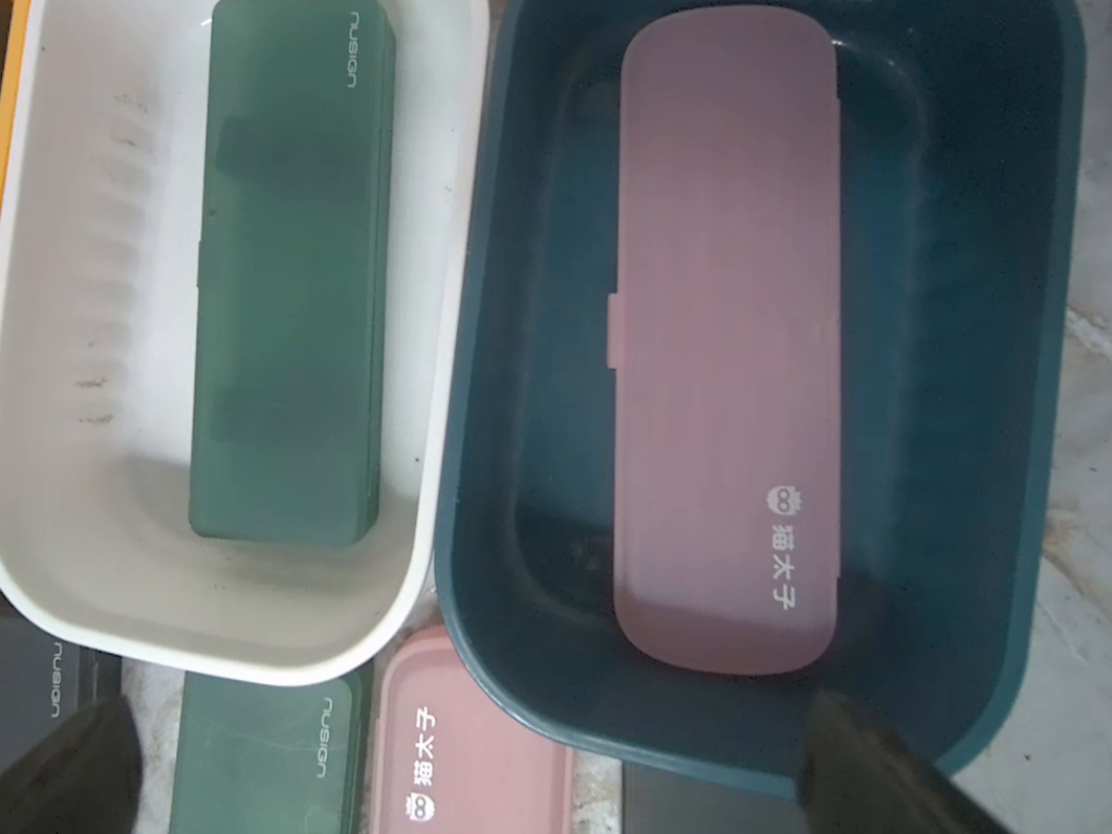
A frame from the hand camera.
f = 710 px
Look at the pink case @ (722, 309): is the white bin @ (101, 563) to its left or its right in the photo?
left
Is the pink case @ (722, 309) too wide to fit in the gripper, which opens to 4 inches? (yes/no)
no
To reach the white bin @ (101, 563), which vertical direction in the picture must the pink case @ (722, 309) travel?
down
